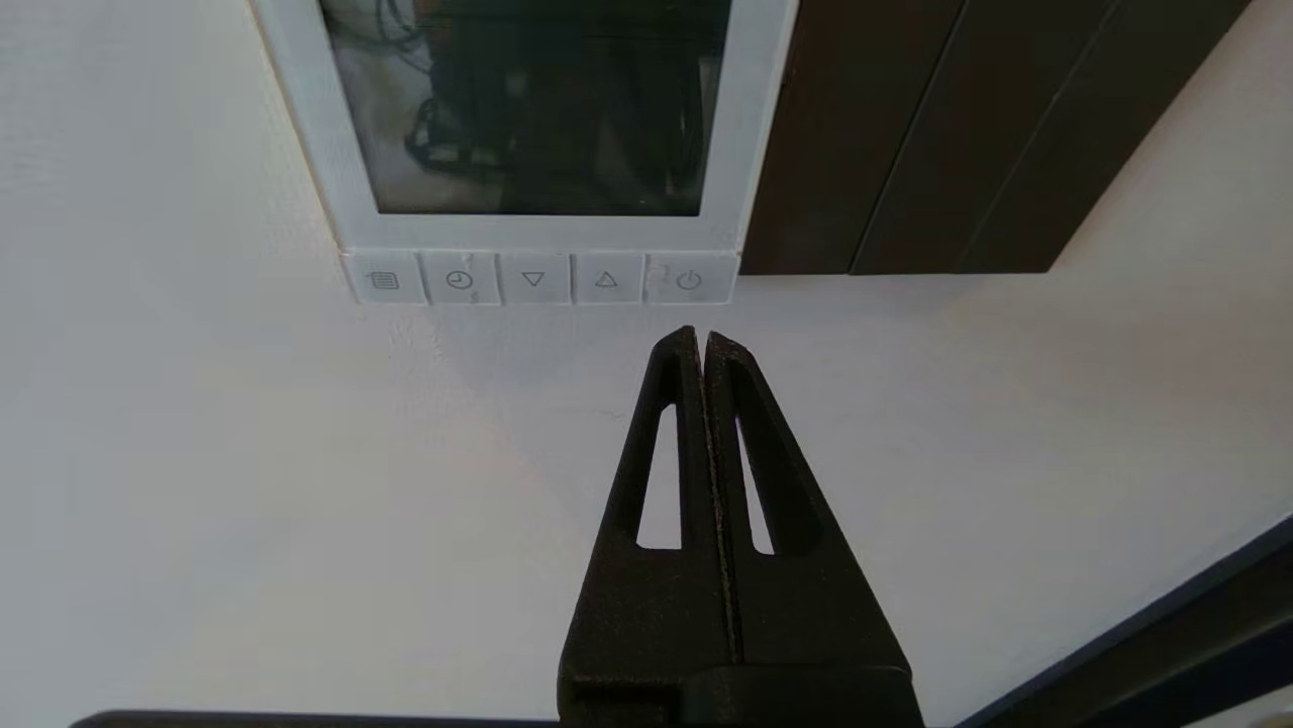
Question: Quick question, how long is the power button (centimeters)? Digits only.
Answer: 2.0

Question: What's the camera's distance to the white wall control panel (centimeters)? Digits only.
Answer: 11.8

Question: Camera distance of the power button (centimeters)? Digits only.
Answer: 14.6

